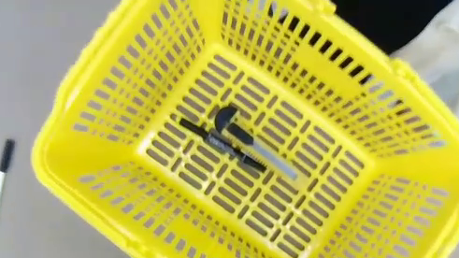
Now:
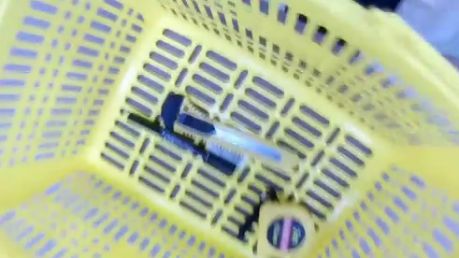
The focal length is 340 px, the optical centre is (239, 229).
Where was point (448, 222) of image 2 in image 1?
[430, 199]
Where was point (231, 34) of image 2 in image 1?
[275, 64]
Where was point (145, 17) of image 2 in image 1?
[205, 41]
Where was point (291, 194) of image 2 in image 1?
[302, 196]
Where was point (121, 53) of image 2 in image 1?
[181, 68]
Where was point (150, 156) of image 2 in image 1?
[192, 156]
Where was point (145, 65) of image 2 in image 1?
[196, 81]
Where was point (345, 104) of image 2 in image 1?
[351, 124]
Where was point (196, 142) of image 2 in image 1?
[233, 147]
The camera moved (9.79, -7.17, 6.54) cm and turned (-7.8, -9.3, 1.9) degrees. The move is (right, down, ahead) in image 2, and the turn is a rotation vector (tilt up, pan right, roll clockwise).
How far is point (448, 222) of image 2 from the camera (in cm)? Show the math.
In image 1: (430, 199)
Lens distortion: too large to triangulate
Estimated depth ≈ 19.9 cm
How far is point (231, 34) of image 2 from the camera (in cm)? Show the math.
In image 1: (275, 64)
Lens distortion: too large to triangulate
Estimated depth ≈ 25.7 cm
